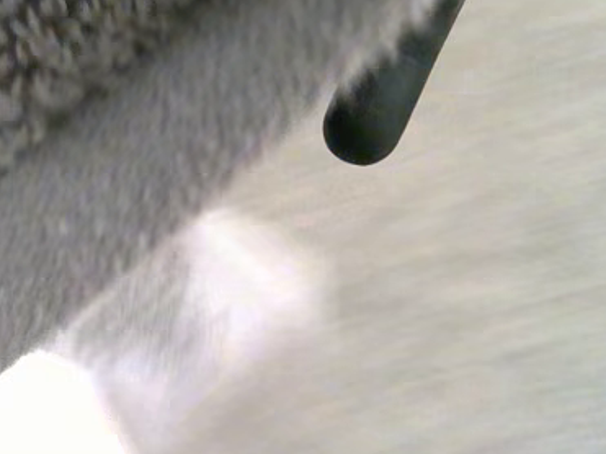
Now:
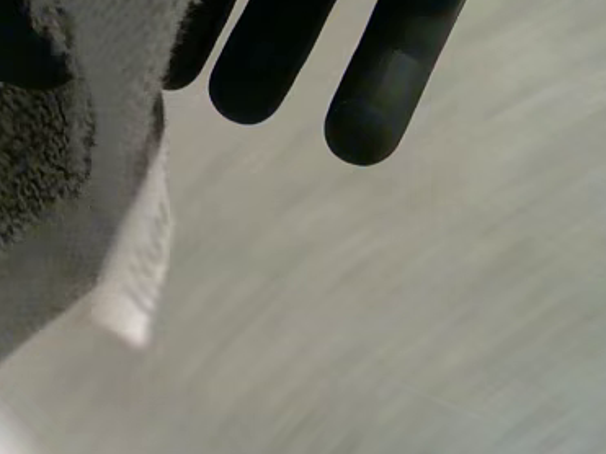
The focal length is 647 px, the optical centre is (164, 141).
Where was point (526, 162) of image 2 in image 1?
out of view
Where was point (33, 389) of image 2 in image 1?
[124, 417]
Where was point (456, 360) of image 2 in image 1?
out of view
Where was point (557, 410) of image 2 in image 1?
out of view
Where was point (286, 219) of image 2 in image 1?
[421, 294]
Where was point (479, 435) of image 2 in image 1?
out of view
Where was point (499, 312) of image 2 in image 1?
out of view
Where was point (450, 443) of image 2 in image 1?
out of view
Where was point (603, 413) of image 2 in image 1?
out of view
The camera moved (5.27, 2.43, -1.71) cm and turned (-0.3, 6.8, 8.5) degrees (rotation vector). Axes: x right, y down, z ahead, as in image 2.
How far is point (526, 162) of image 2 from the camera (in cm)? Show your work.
In image 1: out of view, so can't triangulate
Depth: about 49.8 cm
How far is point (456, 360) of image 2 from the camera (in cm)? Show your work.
In image 1: out of view, so can't triangulate
Depth: about 52.0 cm
